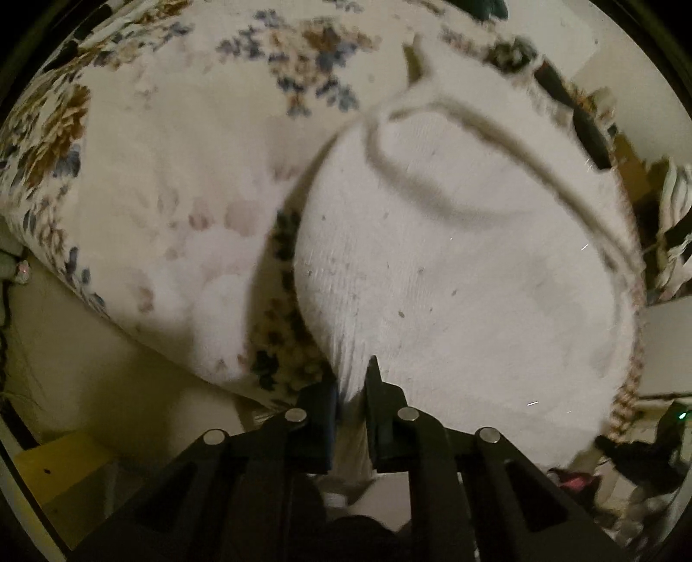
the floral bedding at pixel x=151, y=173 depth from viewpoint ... 15 cm
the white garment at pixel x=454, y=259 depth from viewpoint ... 17 cm
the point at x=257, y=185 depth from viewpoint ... 17 cm
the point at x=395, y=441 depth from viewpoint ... 7 cm
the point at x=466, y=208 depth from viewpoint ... 18 cm
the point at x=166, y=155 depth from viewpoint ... 16 cm
